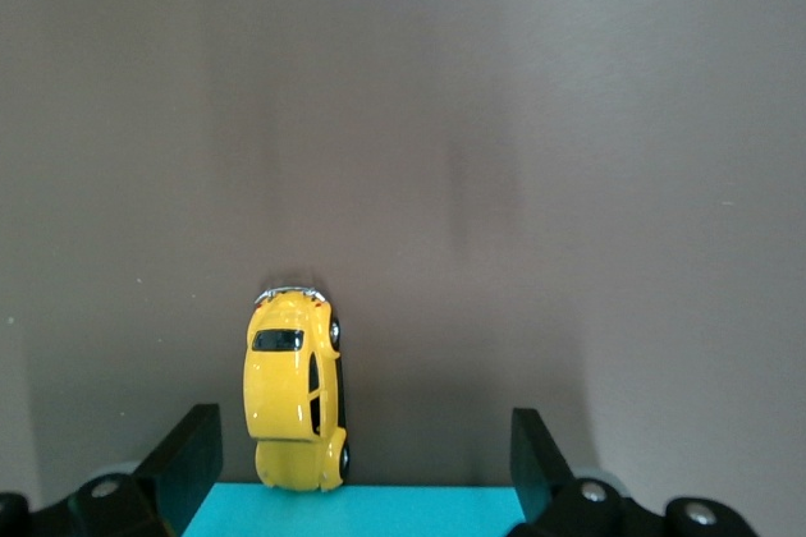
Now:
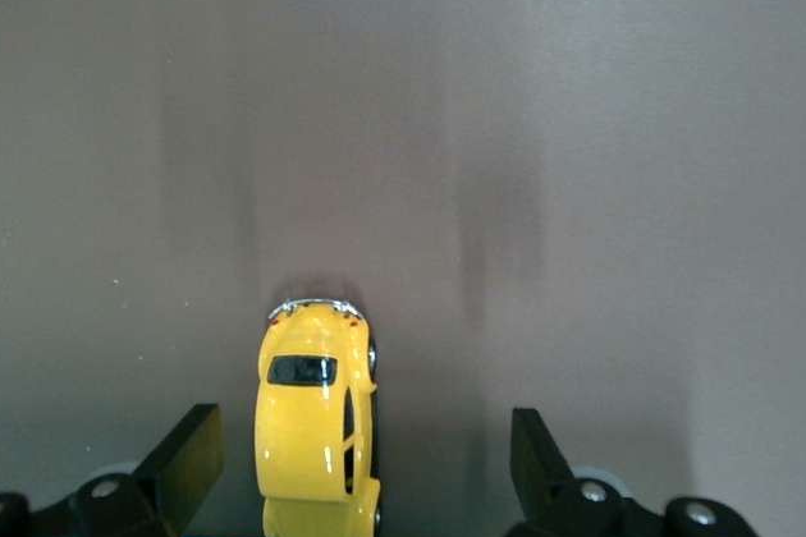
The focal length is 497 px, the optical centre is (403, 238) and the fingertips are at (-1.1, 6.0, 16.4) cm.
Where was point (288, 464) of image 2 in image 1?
[268, 412]
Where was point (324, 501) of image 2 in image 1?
[297, 440]
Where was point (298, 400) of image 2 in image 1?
[274, 362]
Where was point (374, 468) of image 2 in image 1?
[341, 419]
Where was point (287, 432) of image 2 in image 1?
[266, 387]
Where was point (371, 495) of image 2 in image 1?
[338, 440]
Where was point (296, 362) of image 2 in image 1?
[273, 334]
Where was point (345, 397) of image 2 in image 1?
[310, 360]
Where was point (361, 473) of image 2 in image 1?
[327, 421]
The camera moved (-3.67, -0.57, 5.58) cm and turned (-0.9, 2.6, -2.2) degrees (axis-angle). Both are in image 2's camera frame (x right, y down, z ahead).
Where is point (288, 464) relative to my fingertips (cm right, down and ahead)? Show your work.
Same point in image 1: (268, 412)
Lens distortion: small
Without the rotation = (268, 412) rotated by (0.9, -2.6, 2.2) degrees = (238, 400)
Parallax in y = 400 - 464 = -64 px
Pixels from centre = 400 - 238 = 162 px
Depth = (focal length * move down - pixels from centre * move ahead) / parallax = (497 * (-0.57) - 162 * 5.58) / (-64) = (-283.29 - 903.96) / (-64) = -1187.25 / (-64) = 18.6 cm
Right of the camera = (x - centre x) * depth / focal length = (288 - 403) * 18.6 / 497 = -4.3 cm
Down from the camera = (y - centre y) * depth / focal length = (464 - 238) * 18.6 / 497 = 8.5 cm
Offset = (right, down, depth) - fingertips = (-4.3, 8.5, 18.6) - (-1.1, 6.0, 16.4) = (-3.2, 2.5, 2.2) cm
Between the fingers? no
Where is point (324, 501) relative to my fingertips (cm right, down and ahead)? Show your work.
Same point in image 1: (297, 440)
Lens distortion: small
Without the rotation = (297, 440) rotated by (0.9, -2.6, 2.2) degrees = (266, 428)
Parallax in y = 428 - 501 = -73 px
Pixels from centre = 428 - 238 = 190 px
Depth = (focal length * move down - pixels from centre * move ahead) / parallax = (497 * (-0.57) - 190 * 5.58) / (-73) = (-283.29 - 1060.2) / (-73) = -1343.49 / (-73) = 18.4 cm
Right of the camera ≈ -3.0 cm
Down from the camera ≈ 9.9 cm
Offset = (right, down, depth) - fingertips = (-3.0, 9.9, 18.4) - (-1.1, 6.0, 16.4) = (-1.9, 3.9, 2.0) cm
Between the fingers? no
